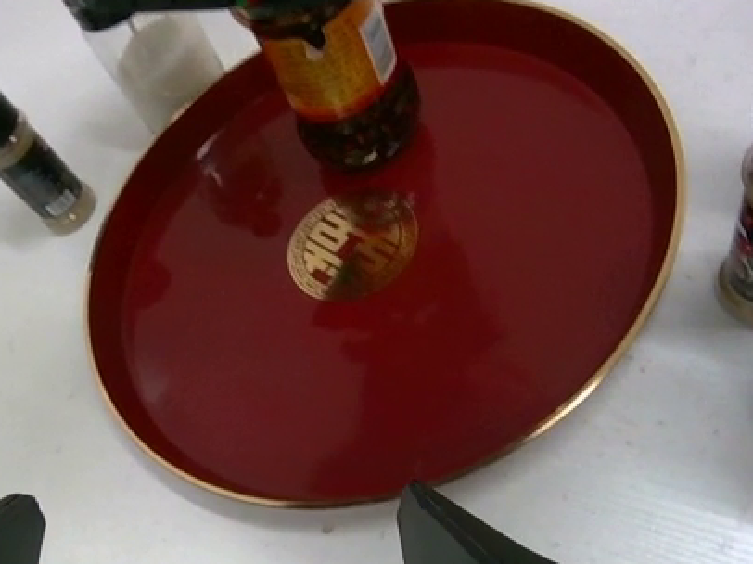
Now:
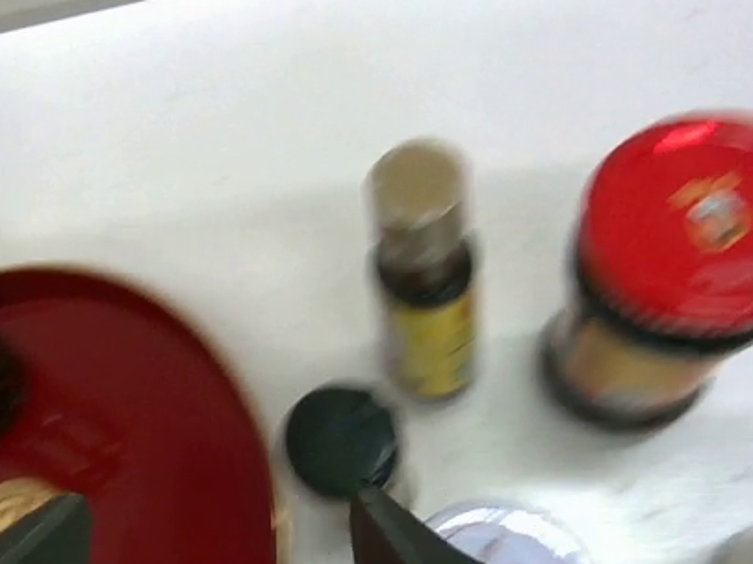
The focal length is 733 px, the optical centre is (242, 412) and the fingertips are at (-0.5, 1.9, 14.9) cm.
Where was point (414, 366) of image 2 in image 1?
out of view
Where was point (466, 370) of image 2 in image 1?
out of view
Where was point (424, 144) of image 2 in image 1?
out of view
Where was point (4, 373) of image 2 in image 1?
[407, 97]
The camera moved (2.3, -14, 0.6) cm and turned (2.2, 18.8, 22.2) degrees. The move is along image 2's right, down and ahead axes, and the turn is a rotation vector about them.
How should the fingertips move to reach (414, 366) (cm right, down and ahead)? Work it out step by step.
In image 1: out of view, so can't triangulate
Depth by eye ≈ 29.5 cm
Right of the camera = (x - centre x) * depth / focal length = (414 - 242) * 29.5 / 733 = 6.9 cm
Down from the camera = (y - centre y) * depth / focal length = (366 - 412) * 29.5 / 733 = -1.9 cm
From the fingertips = (right, down, depth) - fingertips = (6.9, -1.9, 29.5) - (-0.5, 1.9, 14.9) = (7.4, -3.8, 14.6) cm
Would closing now pinch that exact spot? no
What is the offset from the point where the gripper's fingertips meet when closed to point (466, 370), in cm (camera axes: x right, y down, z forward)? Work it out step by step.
In image 1: out of view, so can't triangulate
Depth by eye ≈ 31.1 cm
Right of the camera = (x - centre x) * depth / focal length = (466 - 242) * 31.1 / 733 = 9.5 cm
Down from the camera = (y - centre y) * depth / focal length = (370 - 412) * 31.1 / 733 = -1.8 cm
From the fingertips = (right, down, depth) - fingertips = (9.5, -1.8, 31.1) - (-0.5, 1.9, 14.9) = (10.0, -3.7, 16.2) cm
Would closing now pinch that exact spot? no
